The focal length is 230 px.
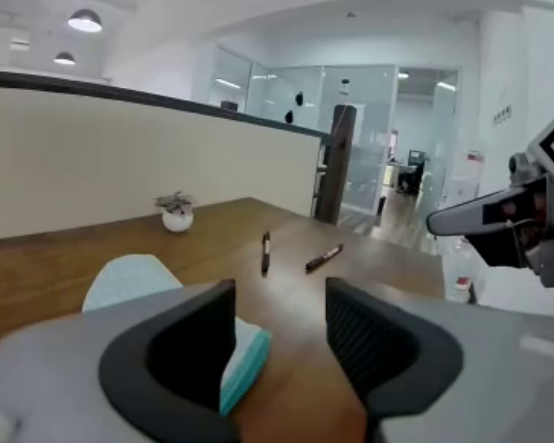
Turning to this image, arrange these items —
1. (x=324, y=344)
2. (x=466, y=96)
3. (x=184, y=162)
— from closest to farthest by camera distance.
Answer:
(x=324, y=344) < (x=184, y=162) < (x=466, y=96)

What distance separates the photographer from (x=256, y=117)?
694 millimetres

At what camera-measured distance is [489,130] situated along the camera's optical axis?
162.8cm

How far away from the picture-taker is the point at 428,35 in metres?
2.130

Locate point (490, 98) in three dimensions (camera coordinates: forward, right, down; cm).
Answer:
(156.7, 221.8, -114.2)

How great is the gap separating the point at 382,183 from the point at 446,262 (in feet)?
6.730

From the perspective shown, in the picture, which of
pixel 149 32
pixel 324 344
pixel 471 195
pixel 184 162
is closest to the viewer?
pixel 324 344

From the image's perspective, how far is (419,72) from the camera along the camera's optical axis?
8.360ft

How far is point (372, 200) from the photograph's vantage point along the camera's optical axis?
336.2cm

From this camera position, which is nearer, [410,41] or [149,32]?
[410,41]

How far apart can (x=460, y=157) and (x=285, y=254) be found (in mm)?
2761

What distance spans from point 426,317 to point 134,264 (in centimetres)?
26.7

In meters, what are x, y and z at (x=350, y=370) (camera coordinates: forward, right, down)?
(0.100, 0.033, 0.072)

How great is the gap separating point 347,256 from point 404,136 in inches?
155.74

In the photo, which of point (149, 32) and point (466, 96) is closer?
point (466, 96)

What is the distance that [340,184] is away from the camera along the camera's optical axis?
66.63 inches

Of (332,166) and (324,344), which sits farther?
(332,166)

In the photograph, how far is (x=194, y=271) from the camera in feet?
1.158

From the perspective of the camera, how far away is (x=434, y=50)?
7.137ft

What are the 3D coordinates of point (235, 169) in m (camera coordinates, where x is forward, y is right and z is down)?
(0.687, -0.131, -0.157)

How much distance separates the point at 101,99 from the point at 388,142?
344.7 centimetres

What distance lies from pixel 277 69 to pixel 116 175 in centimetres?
415.6

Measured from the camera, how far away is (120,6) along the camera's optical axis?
103.09 inches
